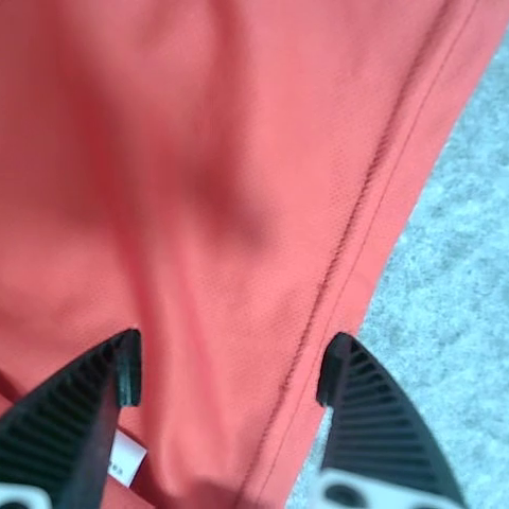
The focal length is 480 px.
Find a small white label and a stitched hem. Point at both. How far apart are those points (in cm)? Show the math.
Small white label: at (126, 453), depth ~ 16.8 cm
Stitched hem: at (372, 190), depth ~ 15.6 cm
Difference in the image plane ~ 12.2 cm
Depth difference = 16.8 - 15.6 = 1.2 cm
Distance = sqrt(difference in the image plane**2 + depth difference**2) = sqrt(12.2**2 + 1.2**2) = 12.3 cm
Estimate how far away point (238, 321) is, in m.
0.164
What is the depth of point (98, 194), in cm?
15.6
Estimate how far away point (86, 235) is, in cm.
15.9
